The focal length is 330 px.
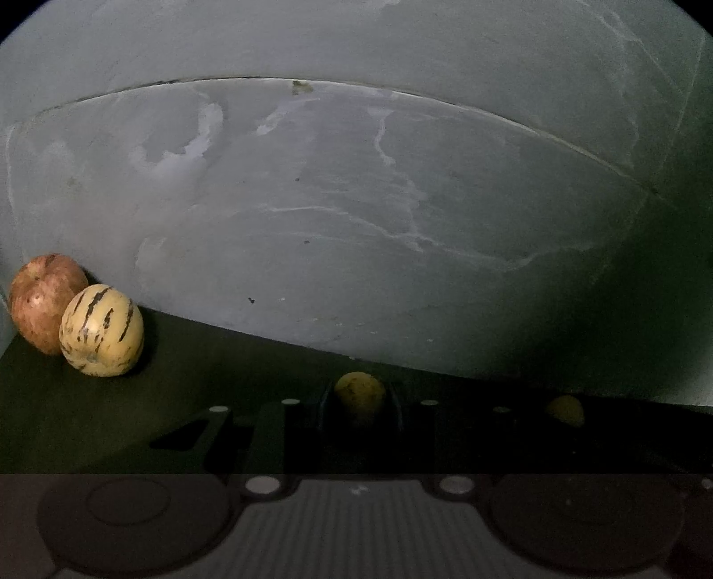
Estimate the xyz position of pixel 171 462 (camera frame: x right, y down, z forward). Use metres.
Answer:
(-0.046, 0.037, 0.065)

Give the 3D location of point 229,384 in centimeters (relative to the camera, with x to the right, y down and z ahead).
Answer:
(-7.4, 4.2, 17.4)

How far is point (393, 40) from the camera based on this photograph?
0.10 m

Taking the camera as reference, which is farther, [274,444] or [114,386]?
[114,386]

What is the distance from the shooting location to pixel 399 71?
0.11 metres

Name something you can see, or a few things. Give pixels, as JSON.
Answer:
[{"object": "small yellow fruit", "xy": [358, 397]}, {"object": "red apple", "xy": [44, 307]}, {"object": "striped melon", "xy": [102, 331]}, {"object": "grey wall", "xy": [356, 200]}]

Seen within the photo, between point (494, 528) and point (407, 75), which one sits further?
point (407, 75)

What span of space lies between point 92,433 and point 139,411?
1.43 inches

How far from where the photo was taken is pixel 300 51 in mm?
109

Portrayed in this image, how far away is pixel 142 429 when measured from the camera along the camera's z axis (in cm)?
14.4

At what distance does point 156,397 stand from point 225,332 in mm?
61

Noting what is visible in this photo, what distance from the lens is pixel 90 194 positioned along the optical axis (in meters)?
0.16

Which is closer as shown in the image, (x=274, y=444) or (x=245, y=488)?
(x=245, y=488)

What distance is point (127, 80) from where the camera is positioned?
114mm

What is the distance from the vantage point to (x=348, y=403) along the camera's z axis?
131 millimetres

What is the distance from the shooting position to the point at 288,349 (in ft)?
0.64

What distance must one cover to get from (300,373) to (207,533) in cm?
14.3

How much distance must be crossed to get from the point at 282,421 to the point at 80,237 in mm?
226
